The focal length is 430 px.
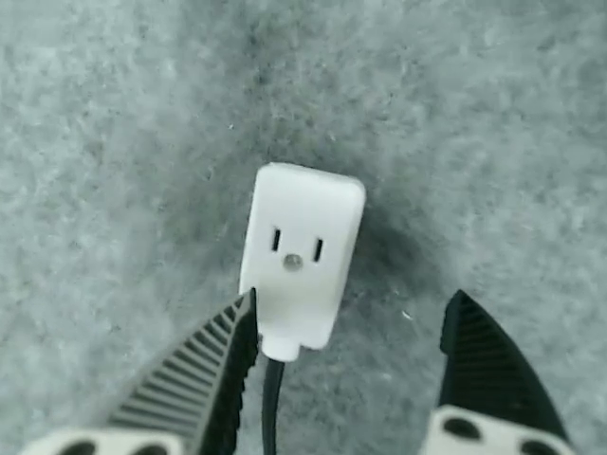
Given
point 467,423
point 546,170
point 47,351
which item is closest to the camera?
point 467,423

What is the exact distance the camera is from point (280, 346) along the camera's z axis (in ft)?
0.370

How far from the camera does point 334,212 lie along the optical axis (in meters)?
0.103

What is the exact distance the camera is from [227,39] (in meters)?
0.123

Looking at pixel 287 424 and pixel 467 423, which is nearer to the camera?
pixel 467 423

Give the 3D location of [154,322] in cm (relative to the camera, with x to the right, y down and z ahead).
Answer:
(-4.5, 3.2, 13.9)

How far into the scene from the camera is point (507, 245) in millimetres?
119

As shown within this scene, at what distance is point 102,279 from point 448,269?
10.7 cm

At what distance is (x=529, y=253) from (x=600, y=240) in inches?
0.72

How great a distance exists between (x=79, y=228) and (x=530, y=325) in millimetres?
138

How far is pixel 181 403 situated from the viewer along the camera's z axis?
8.0cm

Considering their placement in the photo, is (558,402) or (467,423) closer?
(467,423)

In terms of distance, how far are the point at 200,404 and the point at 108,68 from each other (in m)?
0.101

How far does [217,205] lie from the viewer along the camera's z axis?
13.0cm

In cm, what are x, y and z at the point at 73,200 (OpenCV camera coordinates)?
(-6.9, -0.7, 13.6)

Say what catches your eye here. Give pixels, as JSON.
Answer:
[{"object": "white outlet socket", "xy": [302, 257]}]

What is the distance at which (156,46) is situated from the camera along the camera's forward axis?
0.412 ft

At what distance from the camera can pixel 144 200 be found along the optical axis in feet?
0.437
